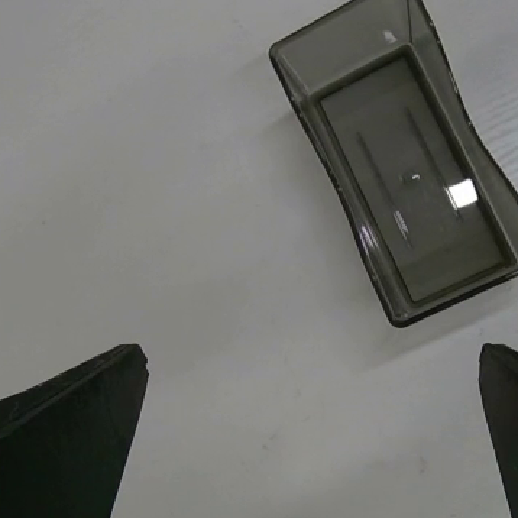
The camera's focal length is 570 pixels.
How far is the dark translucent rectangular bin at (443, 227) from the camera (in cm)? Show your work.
Physical size ~ 16.9 cm
Edges: (332, 13), (472, 294)
Apparent size = sqrt((472 - 332)**2 + (294 - 13)**2) = 314 px
Distance from the camera = focal length * physical size / apparent size = 570 * 16.9 / 314 = 30.7 cm
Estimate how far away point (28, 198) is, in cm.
39.0
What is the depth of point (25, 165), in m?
0.39
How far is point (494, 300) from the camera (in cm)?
32.5
